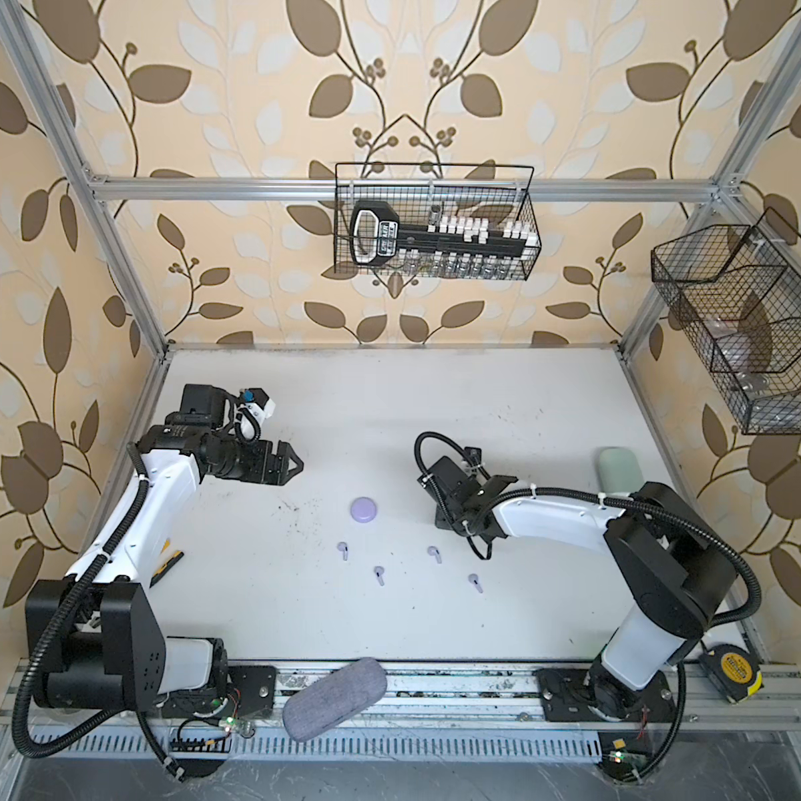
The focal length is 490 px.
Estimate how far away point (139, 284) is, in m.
1.120
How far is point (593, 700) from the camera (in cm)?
73.1
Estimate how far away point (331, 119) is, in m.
0.855
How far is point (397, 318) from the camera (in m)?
1.200
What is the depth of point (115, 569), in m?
0.438
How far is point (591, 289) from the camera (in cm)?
112.8
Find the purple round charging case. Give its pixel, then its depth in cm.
(363, 509), 94.1 cm
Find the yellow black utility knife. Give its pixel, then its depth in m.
(179, 554), 0.892 m
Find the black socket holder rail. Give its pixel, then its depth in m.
(379, 235), 0.849 m
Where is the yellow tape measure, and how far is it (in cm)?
(737, 673), 74.3 cm
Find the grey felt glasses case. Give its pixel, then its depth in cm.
(355, 685), 72.8 cm
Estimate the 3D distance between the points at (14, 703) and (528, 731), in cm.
67.2
